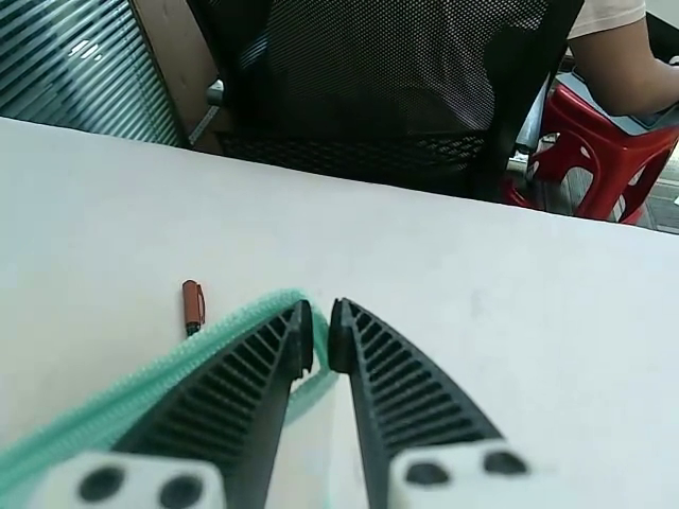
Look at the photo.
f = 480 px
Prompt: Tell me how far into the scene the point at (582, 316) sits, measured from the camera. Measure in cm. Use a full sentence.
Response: The point at (582, 316) sits 38.0cm from the camera.

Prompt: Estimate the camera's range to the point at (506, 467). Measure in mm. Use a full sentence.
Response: The point at (506, 467) has a depth from the camera of 78mm.

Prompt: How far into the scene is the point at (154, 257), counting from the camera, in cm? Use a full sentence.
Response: The z-distance from the camera to the point at (154, 257) is 41.3cm.

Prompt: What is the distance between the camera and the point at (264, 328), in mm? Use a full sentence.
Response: The point at (264, 328) lies at roughly 127mm from the camera.

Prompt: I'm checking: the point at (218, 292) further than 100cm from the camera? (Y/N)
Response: N

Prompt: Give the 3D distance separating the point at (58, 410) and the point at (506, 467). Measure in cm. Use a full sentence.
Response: Measured in 3D, the distance from the point at (58, 410) to the point at (506, 467) is 35.2cm.

